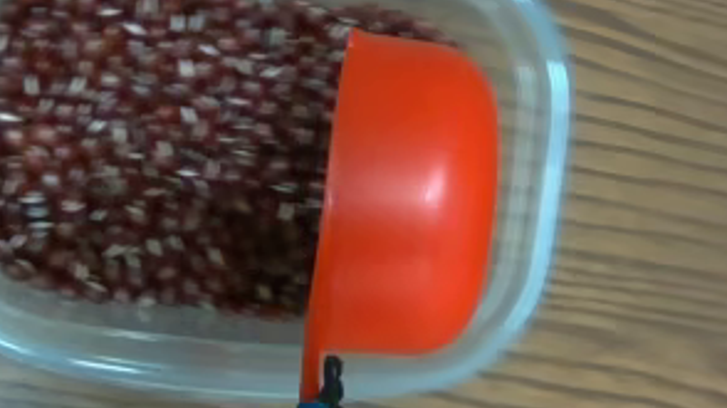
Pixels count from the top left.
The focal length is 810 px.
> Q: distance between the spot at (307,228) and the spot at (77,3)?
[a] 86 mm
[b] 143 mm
[a] 86 mm
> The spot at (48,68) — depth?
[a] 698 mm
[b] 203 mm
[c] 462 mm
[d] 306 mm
[b] 203 mm
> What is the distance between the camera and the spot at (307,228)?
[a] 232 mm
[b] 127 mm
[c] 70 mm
[a] 232 mm
